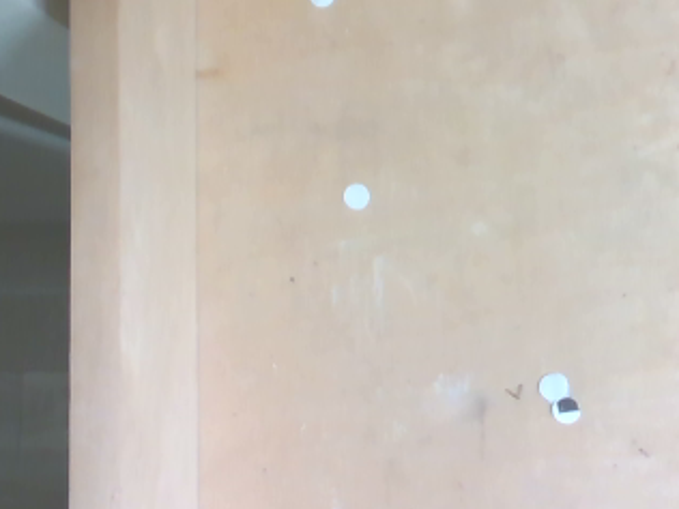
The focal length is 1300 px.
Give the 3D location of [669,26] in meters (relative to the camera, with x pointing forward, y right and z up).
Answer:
(0.394, 0.102, 0.070)

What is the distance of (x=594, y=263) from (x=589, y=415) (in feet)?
0.153

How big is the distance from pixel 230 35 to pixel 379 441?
133mm

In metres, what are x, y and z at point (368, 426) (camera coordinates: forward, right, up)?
(0.403, 0.009, -0.052)

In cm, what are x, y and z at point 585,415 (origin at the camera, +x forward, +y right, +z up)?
(39.9, 7.5, -4.9)

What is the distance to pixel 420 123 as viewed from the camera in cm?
40.0

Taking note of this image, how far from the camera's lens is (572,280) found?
0.398 m

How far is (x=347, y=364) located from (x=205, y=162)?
0.250 ft

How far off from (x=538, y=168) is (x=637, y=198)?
0.032 metres

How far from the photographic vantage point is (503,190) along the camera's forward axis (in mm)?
399

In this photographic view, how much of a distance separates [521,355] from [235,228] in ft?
0.316

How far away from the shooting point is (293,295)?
1.325 ft

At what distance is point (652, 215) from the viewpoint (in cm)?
39.6

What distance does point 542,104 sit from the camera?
15.64 inches

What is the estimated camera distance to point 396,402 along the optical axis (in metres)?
0.402

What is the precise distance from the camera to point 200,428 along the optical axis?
1.339 ft

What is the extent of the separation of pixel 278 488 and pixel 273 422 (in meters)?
0.020

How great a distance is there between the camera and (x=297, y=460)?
404 millimetres
